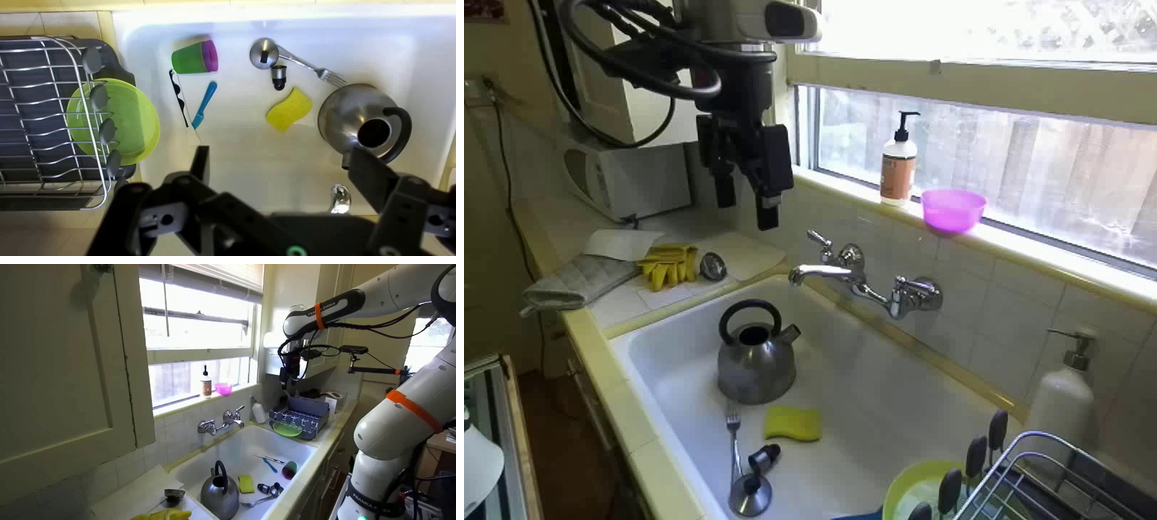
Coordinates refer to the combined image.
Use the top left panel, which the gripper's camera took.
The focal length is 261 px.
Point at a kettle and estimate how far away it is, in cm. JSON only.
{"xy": [345, 117], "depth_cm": 63.9}
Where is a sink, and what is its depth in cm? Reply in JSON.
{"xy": [234, 157], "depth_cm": 78.2}
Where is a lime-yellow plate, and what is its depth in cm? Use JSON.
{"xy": [139, 123], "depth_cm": 54.1}
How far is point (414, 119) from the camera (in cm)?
72.1
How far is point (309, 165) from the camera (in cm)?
78.4
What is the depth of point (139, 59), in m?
0.682
